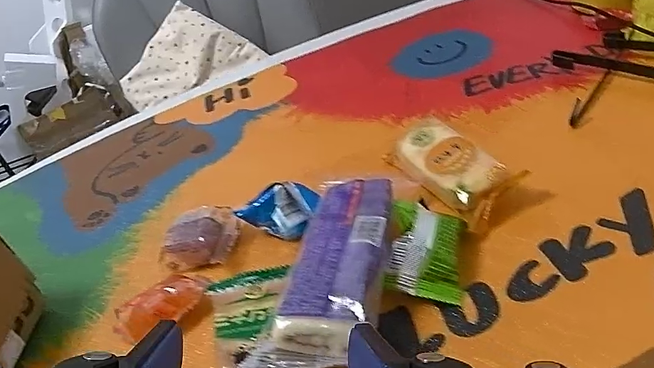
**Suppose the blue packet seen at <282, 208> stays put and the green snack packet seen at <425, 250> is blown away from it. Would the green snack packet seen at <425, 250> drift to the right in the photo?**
Yes.

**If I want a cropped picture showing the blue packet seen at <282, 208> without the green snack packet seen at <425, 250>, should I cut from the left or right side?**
Right.

